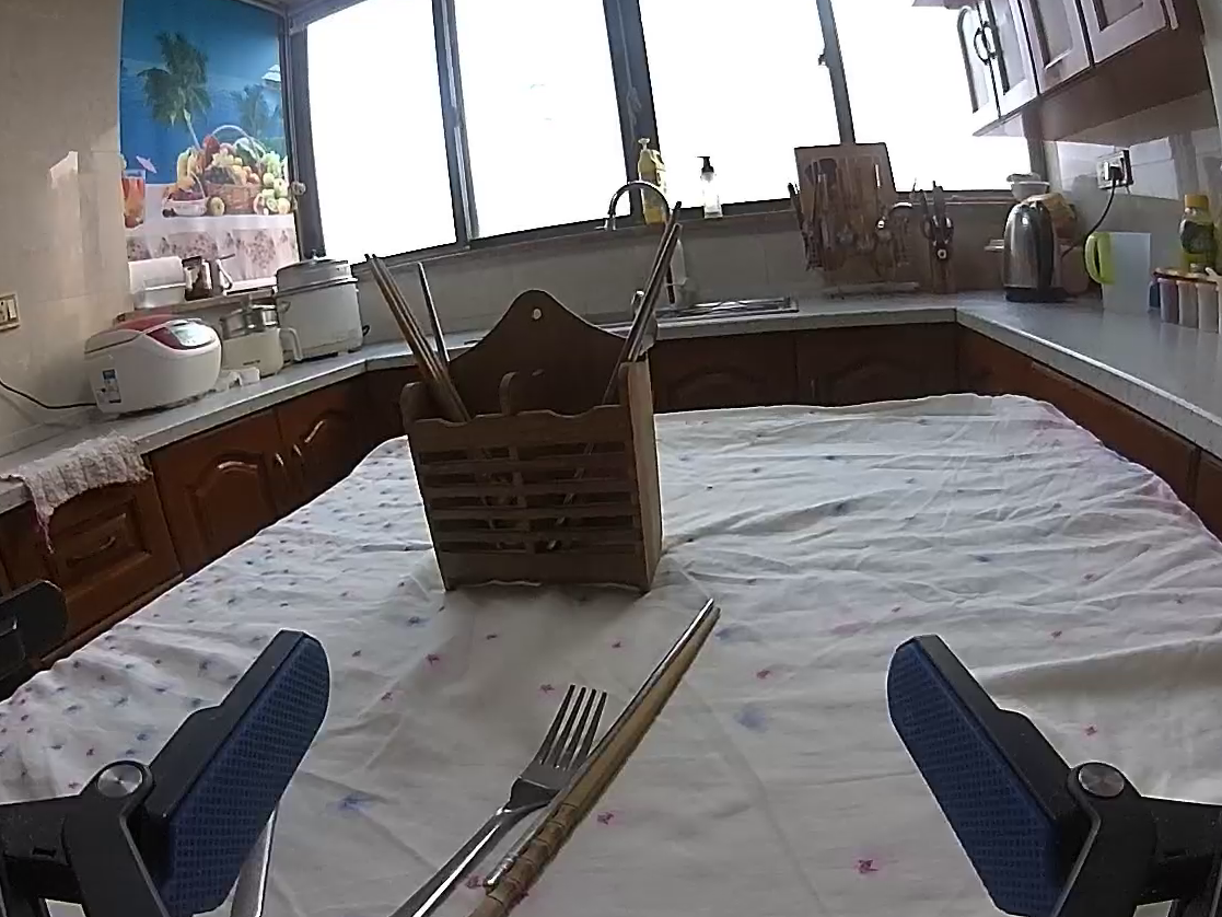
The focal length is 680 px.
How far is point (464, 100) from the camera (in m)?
2.17
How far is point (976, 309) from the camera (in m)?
1.21
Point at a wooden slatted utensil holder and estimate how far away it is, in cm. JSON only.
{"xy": [537, 487], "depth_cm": 40.8}
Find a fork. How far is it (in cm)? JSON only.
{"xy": [568, 740], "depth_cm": 27.5}
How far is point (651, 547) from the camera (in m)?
0.42
